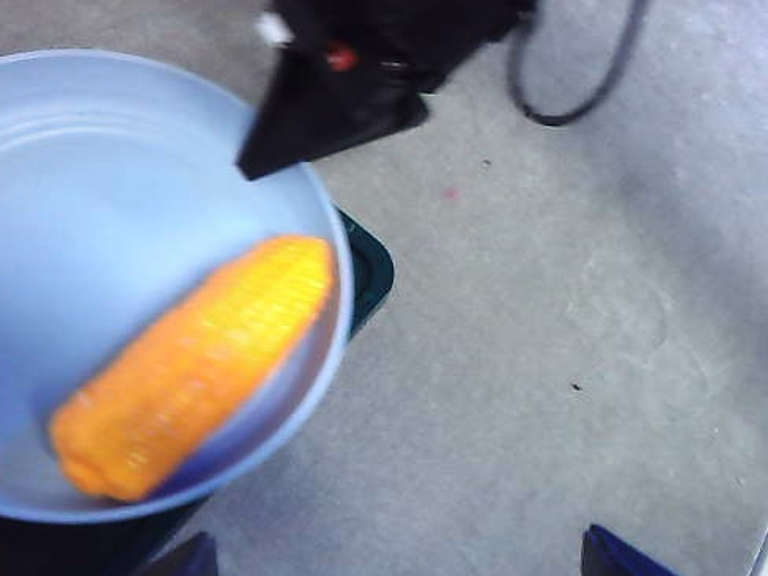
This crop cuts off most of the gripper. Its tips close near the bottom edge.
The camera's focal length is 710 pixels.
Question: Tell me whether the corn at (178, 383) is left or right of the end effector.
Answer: left

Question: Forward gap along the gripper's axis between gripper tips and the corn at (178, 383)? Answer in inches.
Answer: 6.1

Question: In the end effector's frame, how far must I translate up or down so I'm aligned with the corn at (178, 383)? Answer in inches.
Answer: 1.1 down

